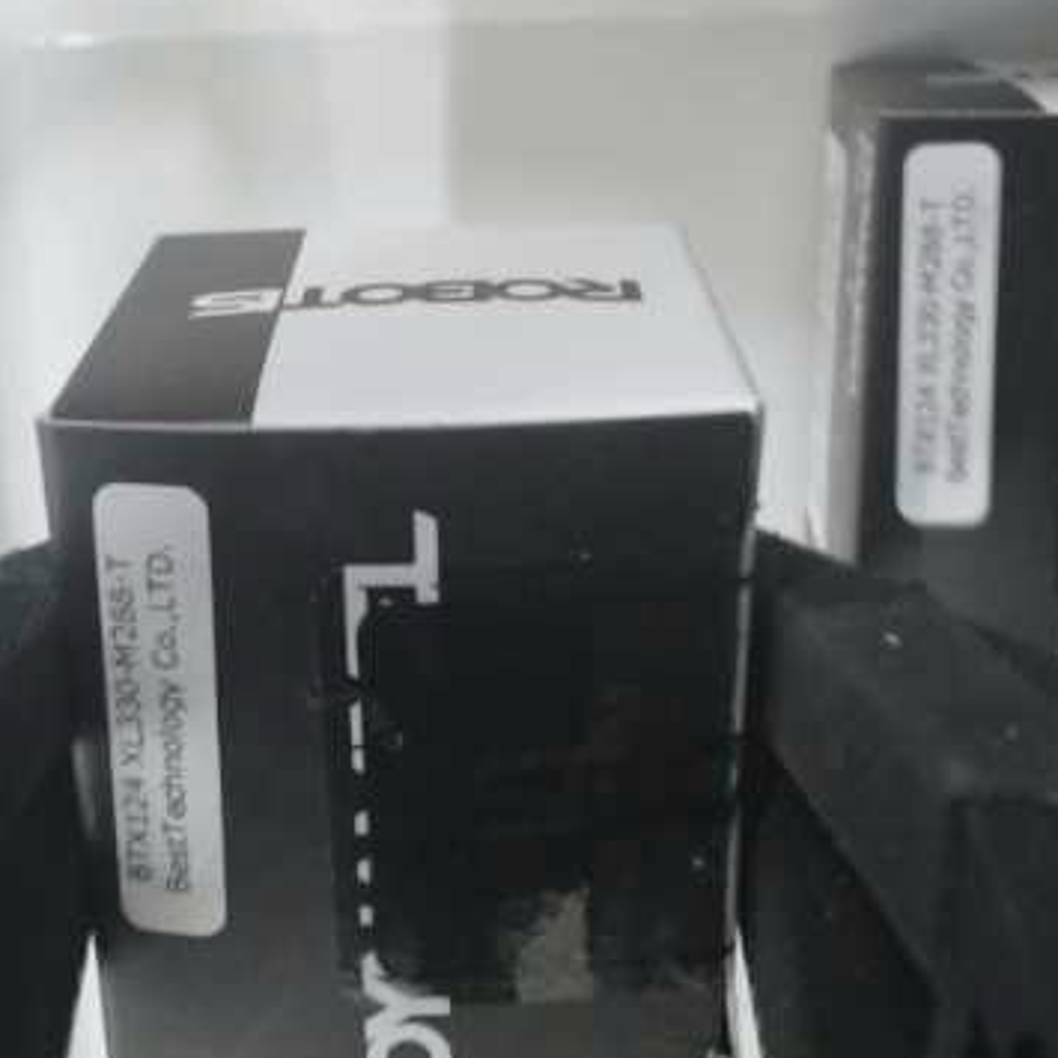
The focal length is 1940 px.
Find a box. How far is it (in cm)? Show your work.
Position in the image: (403, 493)
Edges: (81, 676), (743, 676)
Size in the image = 743 - 81 = 662 px
Actual size ≈ 4.4 cm
Depth = focal length × actual size / size in the image = 1940 × 4.4 / 662 = 12.9 cm
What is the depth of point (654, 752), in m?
0.128
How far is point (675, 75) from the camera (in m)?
0.225
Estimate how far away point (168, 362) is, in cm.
13.3
